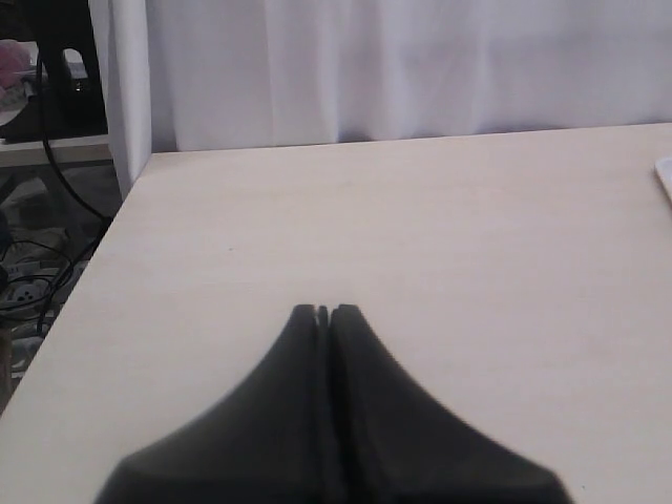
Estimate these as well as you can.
farther from viewpoint the spot at <221, 400> vs the tray at <667, 173> - the tray at <667, 173>
the spot at <595, 348> to the tray at <667, 173> dist - 305 millimetres
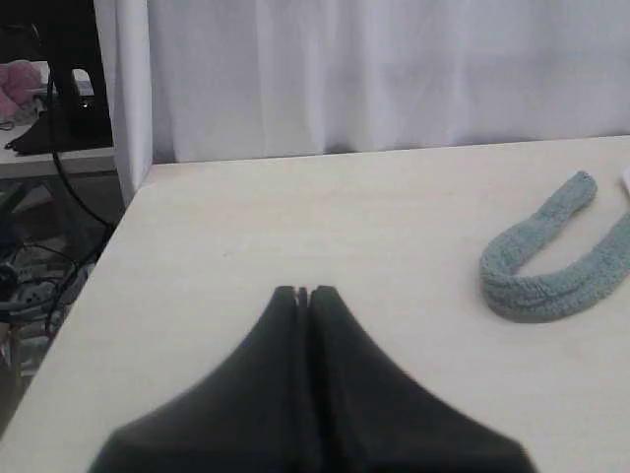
farther from viewpoint the scarf at <547, 296> vs the spot at <548, 263> - the spot at <548, 263>
the scarf at <547, 296> to the spot at <321, 20> dist - 411 millimetres
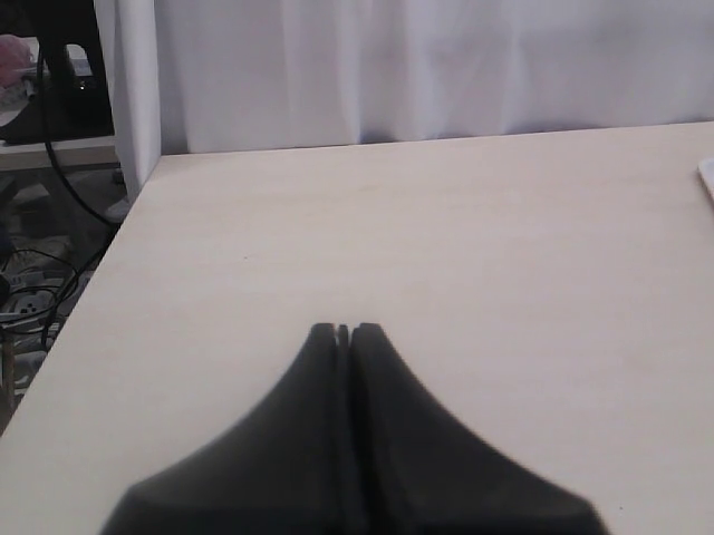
farther from viewpoint the pale wooden table at <501, 245> vs the spot at <620, 110> - the spot at <620, 110>
the pale wooden table at <501, 245> to the spot at <658, 138> dist - 318 millimetres
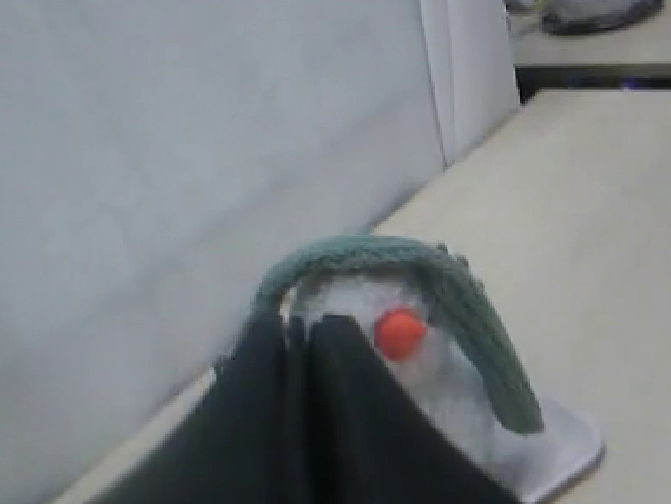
farther from viewpoint the spot at <456, 51> vs the snowman at <433, 360> - the spot at <456, 51>
the snowman at <433, 360> to the spot at <456, 51> dist - 603 millimetres
